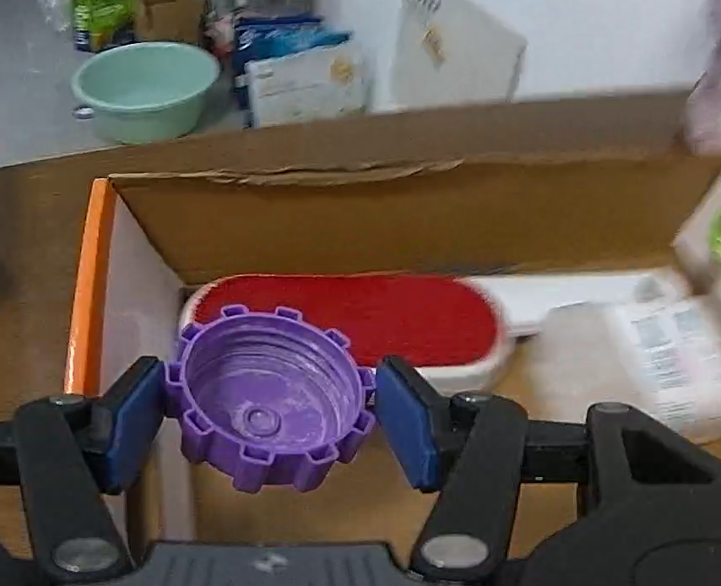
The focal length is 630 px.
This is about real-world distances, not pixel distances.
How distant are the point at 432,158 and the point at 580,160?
0.389ft

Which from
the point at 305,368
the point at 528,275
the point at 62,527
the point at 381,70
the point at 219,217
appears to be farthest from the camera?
the point at 381,70

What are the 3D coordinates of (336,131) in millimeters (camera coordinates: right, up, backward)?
(-14, 101, -388)

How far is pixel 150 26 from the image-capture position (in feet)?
6.07

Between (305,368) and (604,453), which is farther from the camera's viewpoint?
(305,368)

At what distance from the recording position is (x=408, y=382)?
0.420 ft

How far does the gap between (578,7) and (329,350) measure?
887 millimetres

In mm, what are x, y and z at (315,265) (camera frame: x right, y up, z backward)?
(-20, 12, -277)

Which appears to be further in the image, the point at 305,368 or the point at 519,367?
the point at 519,367

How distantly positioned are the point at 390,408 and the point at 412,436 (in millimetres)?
16

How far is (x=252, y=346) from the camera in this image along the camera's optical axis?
158 mm

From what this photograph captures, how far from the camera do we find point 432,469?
106mm

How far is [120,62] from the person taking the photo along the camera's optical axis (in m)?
1.68

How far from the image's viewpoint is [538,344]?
0.26 metres

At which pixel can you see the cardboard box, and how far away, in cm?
[445, 192], 27.3 cm

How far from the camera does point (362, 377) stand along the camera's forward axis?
5.94 inches

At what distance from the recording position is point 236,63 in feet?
5.25
